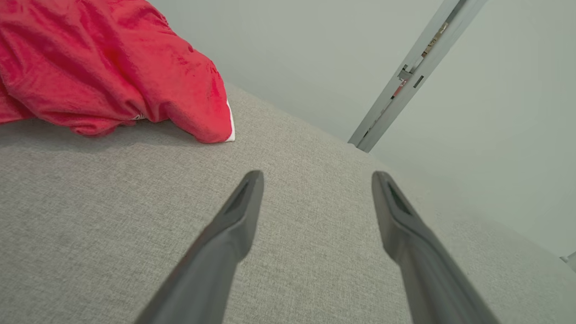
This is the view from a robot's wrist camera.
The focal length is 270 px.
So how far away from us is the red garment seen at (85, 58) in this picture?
200 millimeters
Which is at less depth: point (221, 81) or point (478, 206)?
point (221, 81)
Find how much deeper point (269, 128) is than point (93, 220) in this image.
186 millimeters
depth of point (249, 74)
714 millimeters
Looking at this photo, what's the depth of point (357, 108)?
719 millimeters
